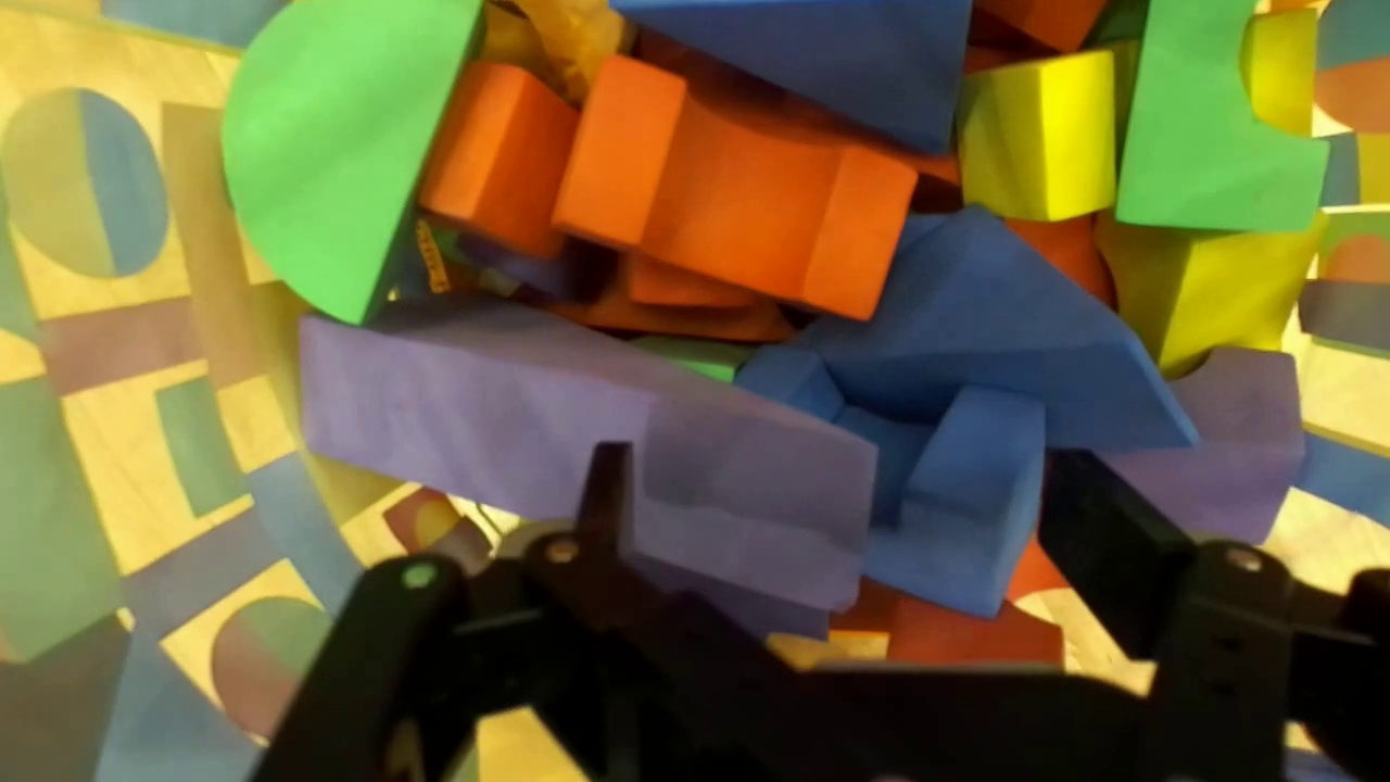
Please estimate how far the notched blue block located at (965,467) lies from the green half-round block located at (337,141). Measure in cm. 15.0
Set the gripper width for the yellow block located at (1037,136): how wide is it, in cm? 3.9
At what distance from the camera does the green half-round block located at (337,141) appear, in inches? 6.6
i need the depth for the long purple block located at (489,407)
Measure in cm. 18.0
